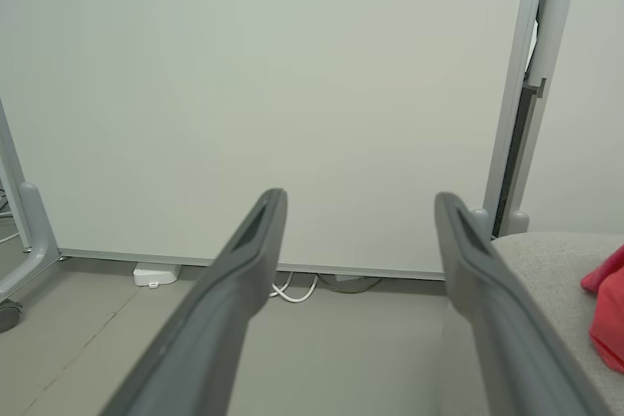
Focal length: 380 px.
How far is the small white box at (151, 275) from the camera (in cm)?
85.7
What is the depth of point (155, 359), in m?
0.060
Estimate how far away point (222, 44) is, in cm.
64.5
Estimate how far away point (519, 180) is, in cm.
72.0
